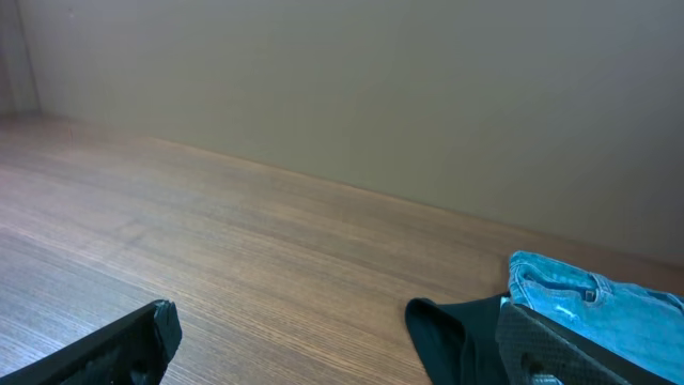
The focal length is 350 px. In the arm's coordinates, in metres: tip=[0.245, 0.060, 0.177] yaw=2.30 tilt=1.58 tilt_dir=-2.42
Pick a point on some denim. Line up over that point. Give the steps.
Denim: pixel (627, 316)
Spot straight below the gripper: below the picture
Gap right in the picture ~ 0.315 m
Gap up in the picture ~ 0.197 m
Picture right, in the arm's axes = (cos(yaw), sin(yaw)) = (cos(2.30), sin(2.30)) = (-0.666, 0.746)
Picture up, in the arm's axes = (-sin(yaw), cos(yaw)) = (-0.746, -0.666)
Move = gap right * picture right + gap up * picture up = 0.315 * (-0.666, 0.746) + 0.197 * (-0.746, -0.666) = (-0.357, 0.104) m
New position = tip + move = (0.245, 0.060) + (-0.357, 0.104) = (-0.112, 0.164) m
Length of the move = sqrt((-0.357)**2 + 0.104**2) = 0.372 m
Lined up already (within 0.02 m)? 0.372 >= 0.02, so no
